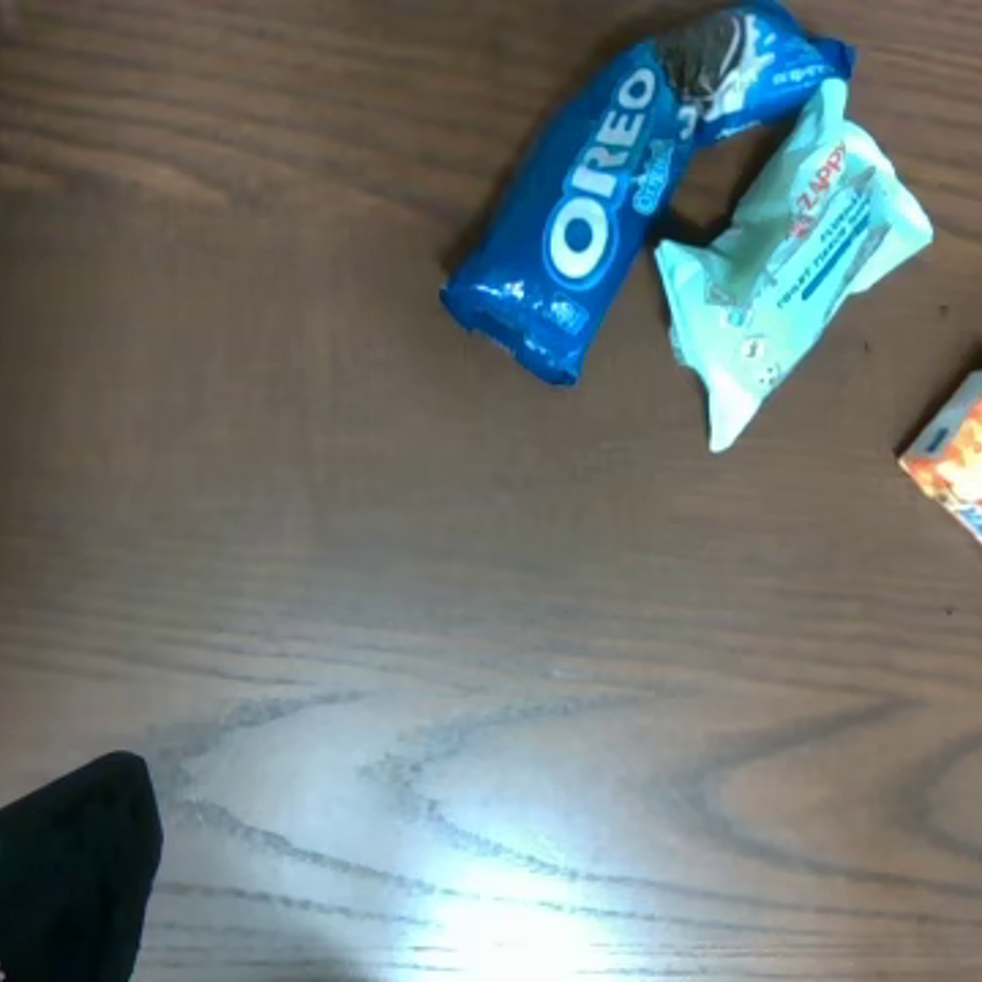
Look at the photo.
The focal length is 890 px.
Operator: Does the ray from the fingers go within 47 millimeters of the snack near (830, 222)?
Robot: no
